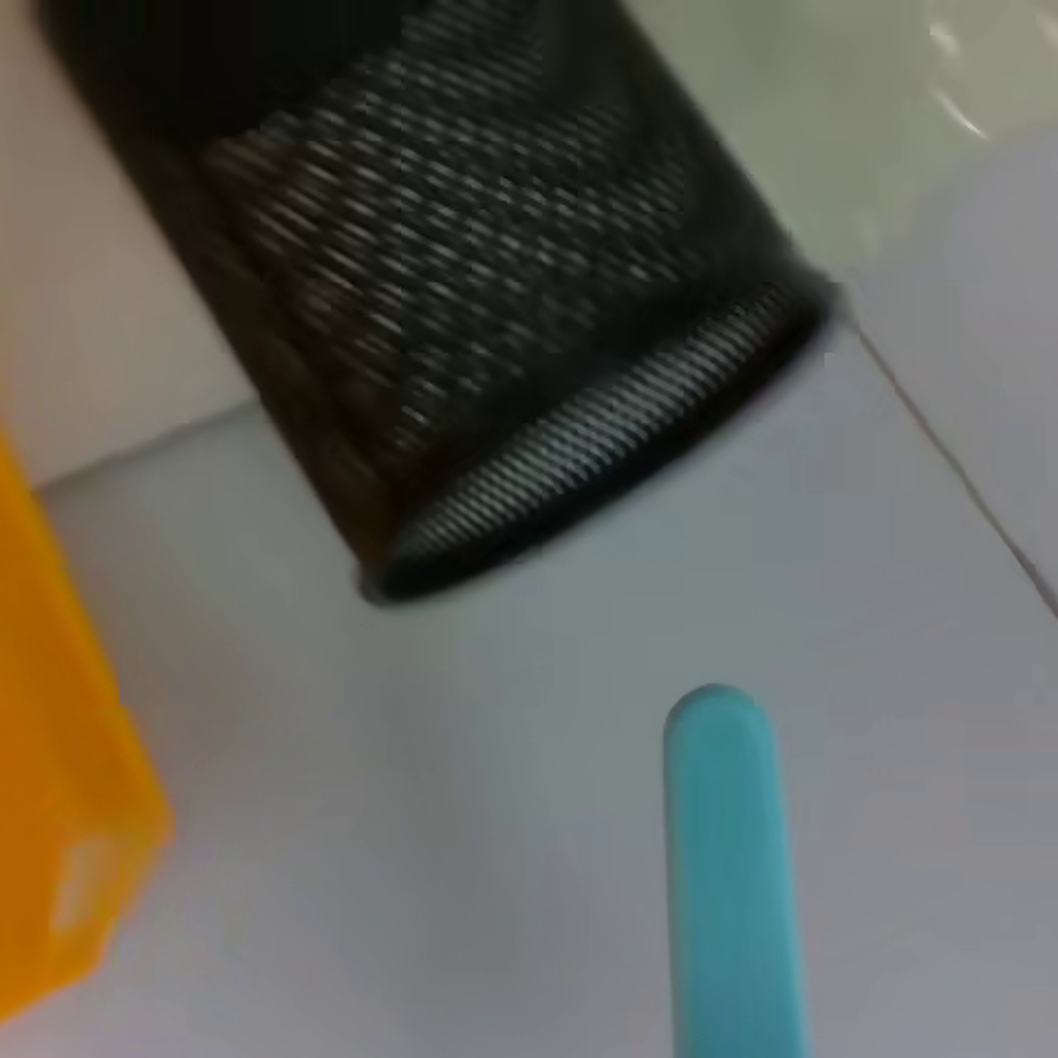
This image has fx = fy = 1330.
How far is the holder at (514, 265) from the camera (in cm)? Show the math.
Actual size ≈ 7.0 cm
Edge pixels: (215, 316), (660, 60)
Size in the image = √((660 − 215)² + (316 − 60)²) = 513 px
Distance = focal length × actual size / size in the image = 1330 × 7.0 / 513 = 18.1 cm
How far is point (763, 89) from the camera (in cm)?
35.2
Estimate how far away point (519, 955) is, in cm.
36.2
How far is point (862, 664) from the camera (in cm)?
42.1
